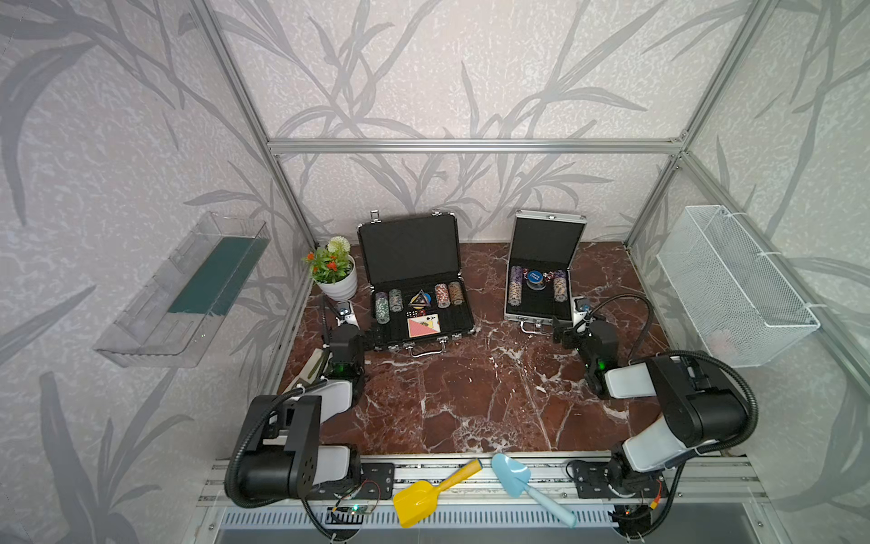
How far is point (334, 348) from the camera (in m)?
0.687
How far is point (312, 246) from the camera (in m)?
1.244
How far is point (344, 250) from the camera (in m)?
1.024
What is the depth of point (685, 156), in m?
0.952
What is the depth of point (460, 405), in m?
0.865
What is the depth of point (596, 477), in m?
0.748
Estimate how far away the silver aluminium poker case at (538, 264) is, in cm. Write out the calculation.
Endpoints: (507, 259), (570, 269)
Physical size ~ 21.2 cm
Apparent size = sqrt((570 - 507)**2 + (269 - 259)**2) = 64 px
Focal length ~ 330 px
Distance = focal length * physical size / apparent size = 330 * 21.2 / 64 = 109.3 cm
